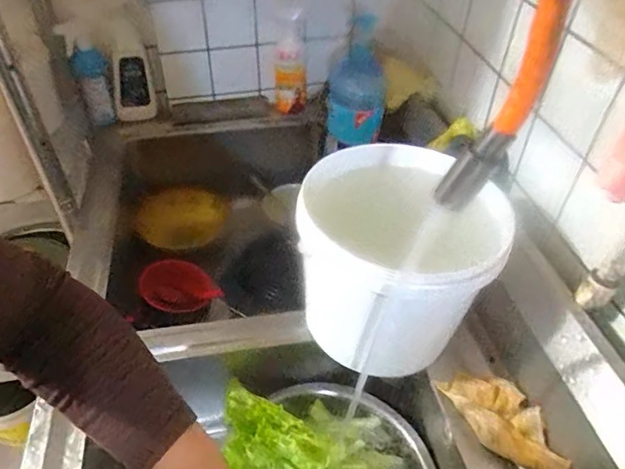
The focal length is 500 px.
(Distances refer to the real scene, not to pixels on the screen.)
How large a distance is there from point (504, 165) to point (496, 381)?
0.284 metres

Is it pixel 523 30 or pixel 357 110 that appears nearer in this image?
pixel 523 30

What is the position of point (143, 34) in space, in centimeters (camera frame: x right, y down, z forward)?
(-33.7, -40.0, 96.6)

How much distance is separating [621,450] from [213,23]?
93.3cm

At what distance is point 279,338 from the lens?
0.645 meters

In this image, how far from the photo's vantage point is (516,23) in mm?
657

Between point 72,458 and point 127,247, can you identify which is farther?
point 127,247

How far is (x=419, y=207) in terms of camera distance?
63.3cm

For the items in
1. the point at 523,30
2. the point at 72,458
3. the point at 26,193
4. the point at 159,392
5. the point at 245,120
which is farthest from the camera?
the point at 245,120

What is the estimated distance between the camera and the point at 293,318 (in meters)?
0.677

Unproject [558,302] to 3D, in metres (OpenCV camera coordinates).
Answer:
(0.257, 0.071, 0.541)

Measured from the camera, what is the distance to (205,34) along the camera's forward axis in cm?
99.7

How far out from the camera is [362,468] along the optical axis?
2.141 feet

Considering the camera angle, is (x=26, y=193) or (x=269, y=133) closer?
(x=26, y=193)

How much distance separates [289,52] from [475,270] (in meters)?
0.670

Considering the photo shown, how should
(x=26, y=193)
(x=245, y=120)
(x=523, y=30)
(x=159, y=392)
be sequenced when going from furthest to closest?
(x=245, y=120)
(x=26, y=193)
(x=523, y=30)
(x=159, y=392)

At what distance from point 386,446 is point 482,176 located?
479 mm

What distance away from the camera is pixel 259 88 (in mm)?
1062

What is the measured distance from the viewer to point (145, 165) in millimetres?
1024

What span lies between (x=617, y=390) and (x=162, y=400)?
0.408m

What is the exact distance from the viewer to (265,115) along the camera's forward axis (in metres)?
1.089

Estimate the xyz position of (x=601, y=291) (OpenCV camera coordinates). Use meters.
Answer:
(0.285, 0.056, 0.513)

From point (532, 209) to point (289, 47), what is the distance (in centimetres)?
57.2
